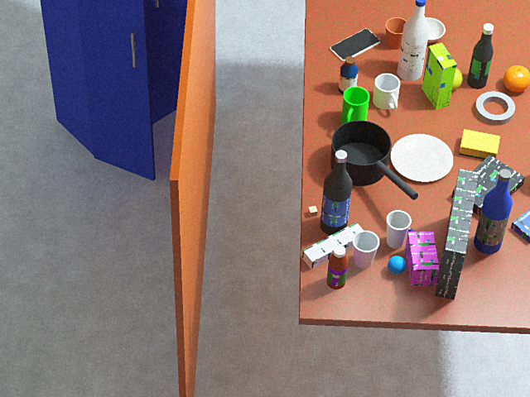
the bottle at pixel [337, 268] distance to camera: 353 cm
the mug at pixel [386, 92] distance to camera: 396 cm
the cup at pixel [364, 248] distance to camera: 366 cm
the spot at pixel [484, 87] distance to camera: 408 cm
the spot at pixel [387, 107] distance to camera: 401 cm
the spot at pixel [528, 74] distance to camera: 404 cm
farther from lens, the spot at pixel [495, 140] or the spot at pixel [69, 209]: the spot at pixel [69, 209]
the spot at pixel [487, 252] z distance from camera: 368 cm
